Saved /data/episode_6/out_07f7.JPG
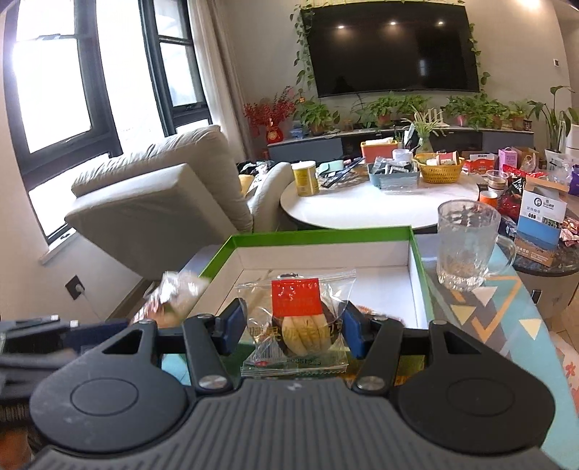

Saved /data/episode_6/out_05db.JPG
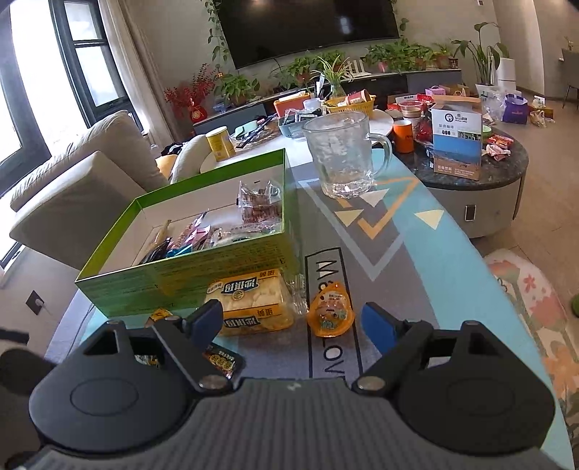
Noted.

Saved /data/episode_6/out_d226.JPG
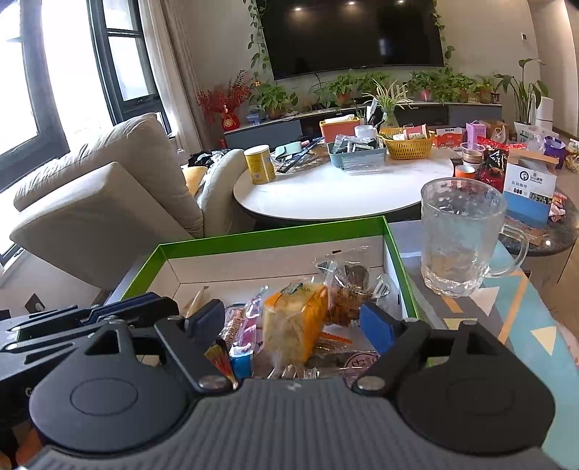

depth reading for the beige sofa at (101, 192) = 39 cm
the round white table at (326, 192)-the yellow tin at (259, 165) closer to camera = the round white table
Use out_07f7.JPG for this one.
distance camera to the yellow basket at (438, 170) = 83 cm
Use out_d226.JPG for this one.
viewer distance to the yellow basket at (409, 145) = 77 cm
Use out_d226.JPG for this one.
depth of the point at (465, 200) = 21 cm
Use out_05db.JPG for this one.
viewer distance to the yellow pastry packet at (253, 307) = 20 cm
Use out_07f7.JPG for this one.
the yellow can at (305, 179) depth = 95 cm
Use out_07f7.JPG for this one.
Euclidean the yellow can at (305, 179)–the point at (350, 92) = 168 cm
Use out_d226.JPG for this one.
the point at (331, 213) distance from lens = 61 cm
